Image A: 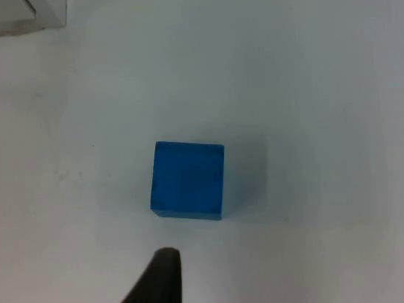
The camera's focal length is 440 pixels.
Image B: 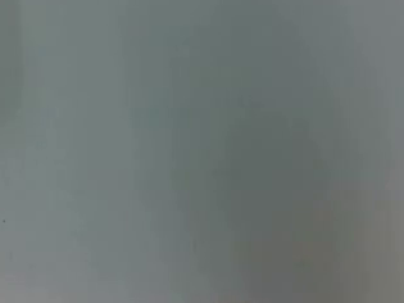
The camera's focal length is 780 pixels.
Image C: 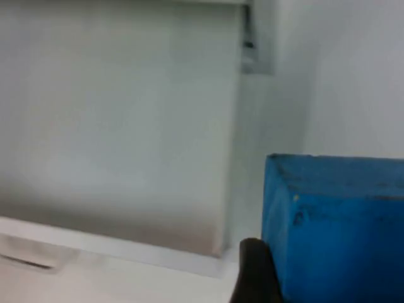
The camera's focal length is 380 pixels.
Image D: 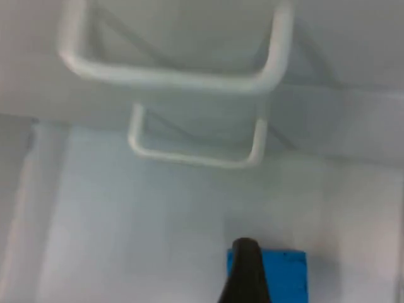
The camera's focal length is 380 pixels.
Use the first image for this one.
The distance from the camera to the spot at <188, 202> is 30.8 cm.
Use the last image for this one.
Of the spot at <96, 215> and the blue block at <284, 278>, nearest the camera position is the blue block at <284, 278>.
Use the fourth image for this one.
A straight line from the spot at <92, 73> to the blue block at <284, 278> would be 17.7 cm long.
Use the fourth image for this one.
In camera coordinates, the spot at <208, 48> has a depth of 13.9 cm.
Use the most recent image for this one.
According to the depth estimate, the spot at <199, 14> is 12.2 cm from the camera.
